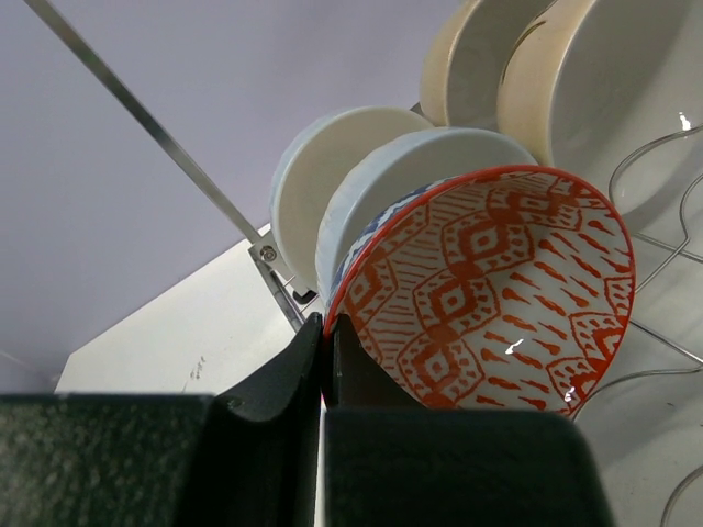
Q1. So how far away from us is the orange-red bowl at pixel 494,296 in this picture? Roughly is fine.
A1. I'd say 18 cm.

Q2. Would pixel 365,192 be more than 8 cm from the camera in this shot?
A2. yes

Q3. I'd like to know the distance between the orange-red bowl at pixel 494,296 and pixel 628,200. Roughly is fine.
A3. roughly 12 cm

Q4. Compare the depth of pixel 628,200 and pixel 294,88. Which is farther?
A4. Pixel 294,88 is more distant.

Q5. Please estimate how far pixel 495,227 lies from pixel 365,192. Roughly is fine.
A5. Roughly 5 cm.

